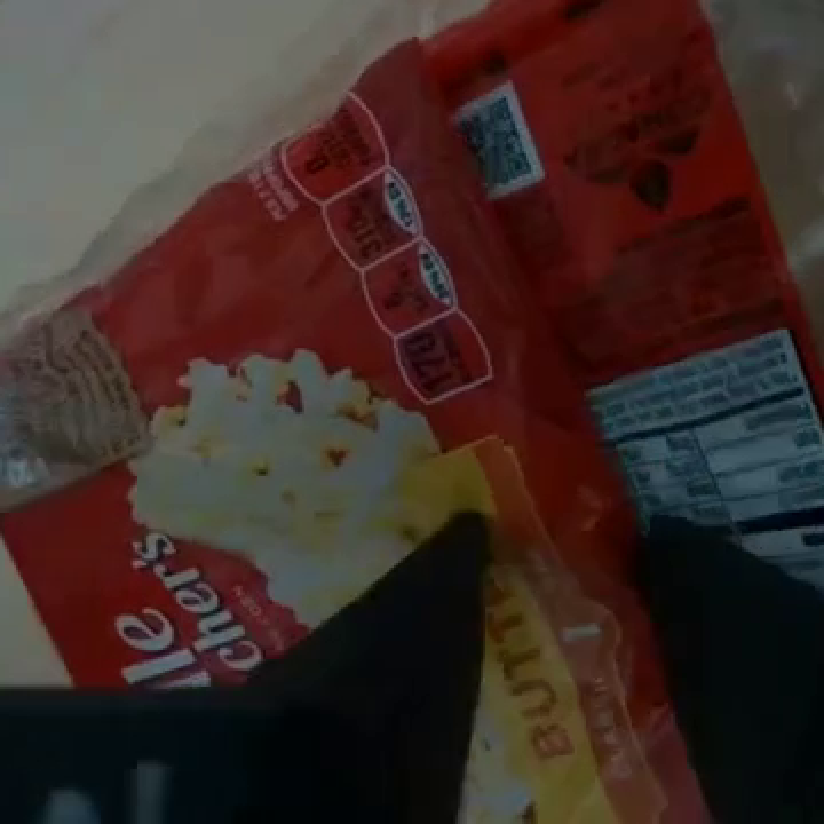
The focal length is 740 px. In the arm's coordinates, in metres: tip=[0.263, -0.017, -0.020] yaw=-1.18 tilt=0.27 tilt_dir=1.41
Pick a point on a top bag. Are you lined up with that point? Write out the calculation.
Top bag: at (310, 495)
Where the gripper would land: (576, 547)
Offset right in the image ≈ -0.039 m
Offset up in the image ≈ 0.007 m
Image right, in the arm's axes = (cos(yaw), sin(yaw)) = (cos(-1.18), sin(-1.18)) = (0.381, -0.925)
Image up, in the arm's axes = (-sin(yaw), cos(yaw)) = (0.925, 0.381)
Move = offset right × image right + offset up × image up = -0.039 × (0.381, -0.925) + 0.007 × (0.925, 0.381) = (-0.008, 0.039) m
Goal = tip + move = (0.263, -0.017) + (-0.008, 0.039) = (0.255, 0.022) m
Length of the move = √((-0.008)² + 0.039²) = 0.040 m
Lined up (within 0.02 m)? 0.040 ≥ 0.02, so no
